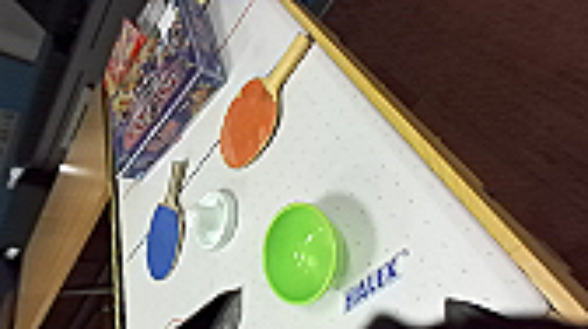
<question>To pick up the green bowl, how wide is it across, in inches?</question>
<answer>3.5 inches</answer>
